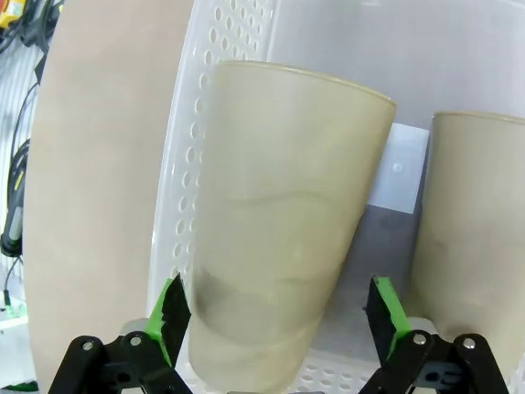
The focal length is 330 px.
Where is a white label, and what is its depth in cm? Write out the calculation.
Pixel: (397, 179)
Edges: (390, 209), (411, 126)
Apparent size = sqrt((411 - 390)^2 + (209 - 126)^2) = 86 px
Actual size: about 5.2 cm
Distance from the camera = focal length * actual size / apparent size = 330 * 5.2 / 86 = 20.0 cm
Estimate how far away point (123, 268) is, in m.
0.247
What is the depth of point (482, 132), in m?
0.110
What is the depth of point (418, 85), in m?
0.185
